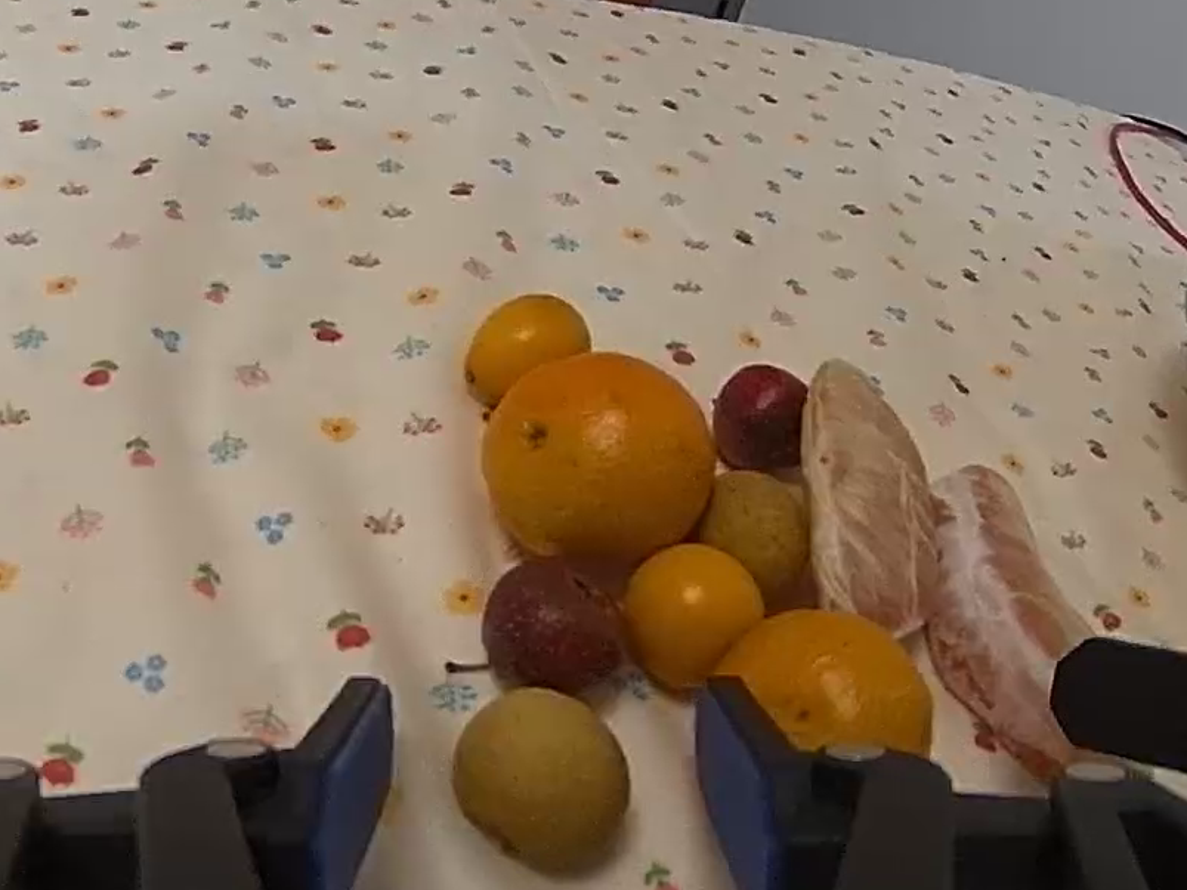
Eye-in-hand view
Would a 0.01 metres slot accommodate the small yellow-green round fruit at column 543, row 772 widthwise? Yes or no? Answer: no
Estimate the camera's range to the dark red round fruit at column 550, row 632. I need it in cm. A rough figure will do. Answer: ~18 centimetres
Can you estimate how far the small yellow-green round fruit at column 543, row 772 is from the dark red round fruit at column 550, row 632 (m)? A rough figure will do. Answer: ~0.03 metres
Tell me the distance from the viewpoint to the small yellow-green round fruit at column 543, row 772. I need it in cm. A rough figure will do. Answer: ~16 centimetres
